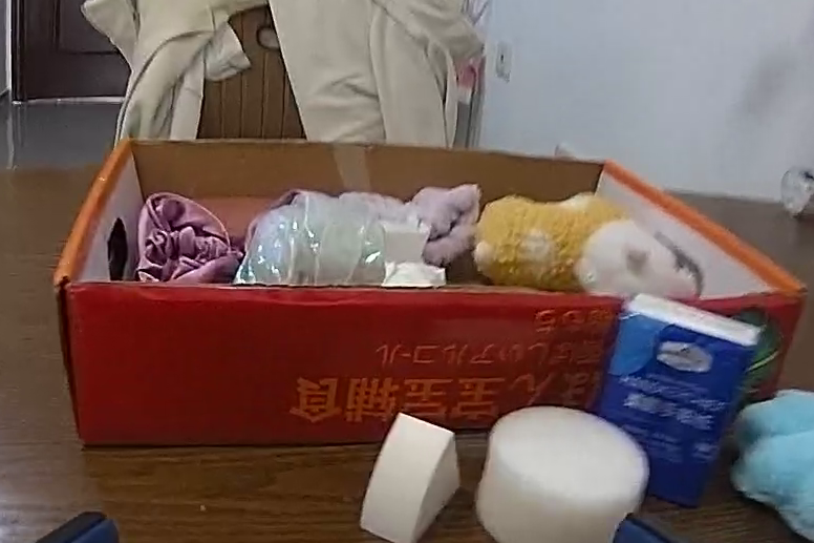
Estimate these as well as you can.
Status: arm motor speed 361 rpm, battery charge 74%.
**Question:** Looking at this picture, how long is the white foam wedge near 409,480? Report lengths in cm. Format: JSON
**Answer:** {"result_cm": 4}

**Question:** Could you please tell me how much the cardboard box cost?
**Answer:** Sorry, the photo can't tell me.

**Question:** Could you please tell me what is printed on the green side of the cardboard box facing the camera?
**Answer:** The side of the box facing the camera is actually red, with upside-down Asian characters printed on it.

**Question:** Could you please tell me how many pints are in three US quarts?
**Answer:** Six US pints.

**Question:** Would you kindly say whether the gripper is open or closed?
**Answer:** It looks open.

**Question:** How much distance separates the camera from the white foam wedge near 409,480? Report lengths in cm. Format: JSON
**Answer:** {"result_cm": 25}

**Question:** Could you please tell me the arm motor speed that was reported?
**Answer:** The reported arm motor speed is 361 rpm.

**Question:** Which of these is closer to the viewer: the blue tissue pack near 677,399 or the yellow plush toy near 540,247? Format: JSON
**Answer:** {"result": "blue tissue pack"}

